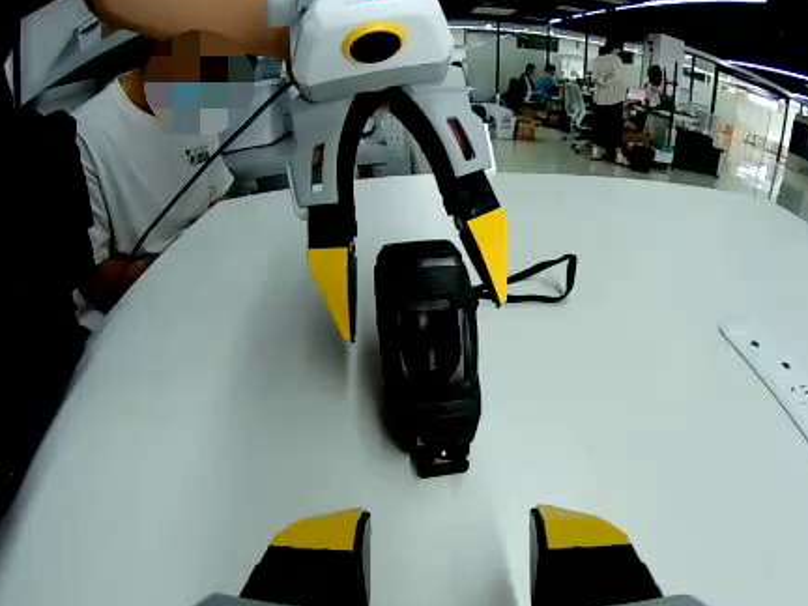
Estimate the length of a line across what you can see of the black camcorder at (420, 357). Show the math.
True size ≈ 4.4 cm
Edge pixels: (380, 360), (477, 355)
Apparent size = √((477 - 380)² + (360 - 355)²) = 97 px
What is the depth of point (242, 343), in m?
0.257
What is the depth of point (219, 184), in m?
0.860
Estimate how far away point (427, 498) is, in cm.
16.8
